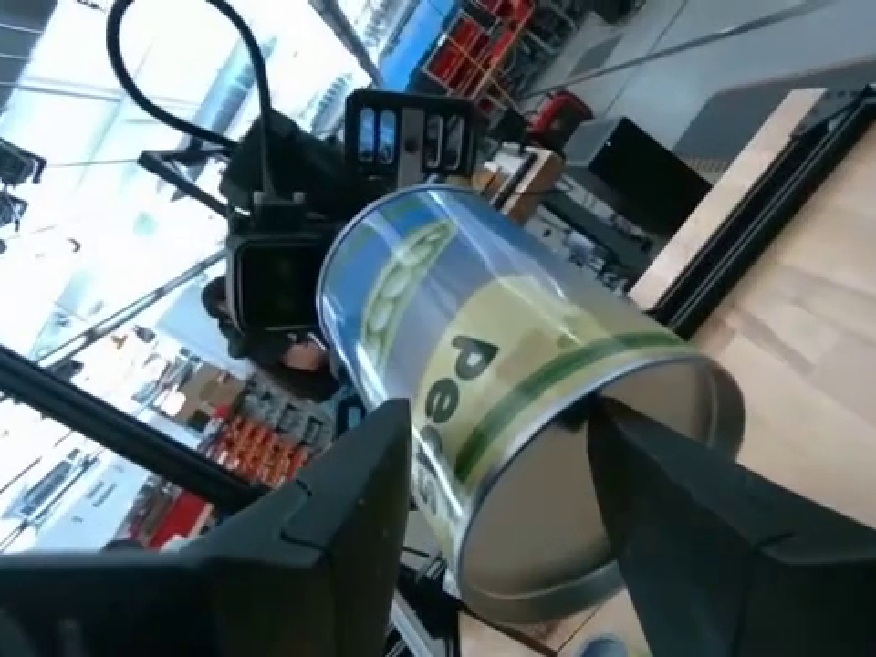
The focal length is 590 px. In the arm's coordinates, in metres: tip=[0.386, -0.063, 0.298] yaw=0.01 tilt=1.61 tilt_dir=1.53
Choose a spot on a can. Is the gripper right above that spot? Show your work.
Can: at (475, 329)
Where the gripper would land: (545, 444)
Offset right in the image ≈ 0.007 m, ignoring height (the point only appears left of the landing spot because of the viewpoint)
Offset up in the image ≈ 0.014 m
Image right, in the arm's axes = (cos(yaw), sin(yaw)) = (cos(0.01), sin(0.01)) = (1.000, 0.010)
Image up, in the arm's axes = (-sin(yaw), cos(yaw)) = (-0.010, 1.000)
Move = offset right · image right + offset up · image up = 0.007 · (1.000, 0.010) + 0.014 · (-0.010, 1.000) = (0.007, 0.014) m
Target = tip + move = (0.386, -0.063) + (0.007, 0.014) = (0.393, -0.049) m
Distance to move = √(0.007² + 0.014²) = 0.016 m
Lined up (within 0.02 m)? 0.016 < 0.02, so yes
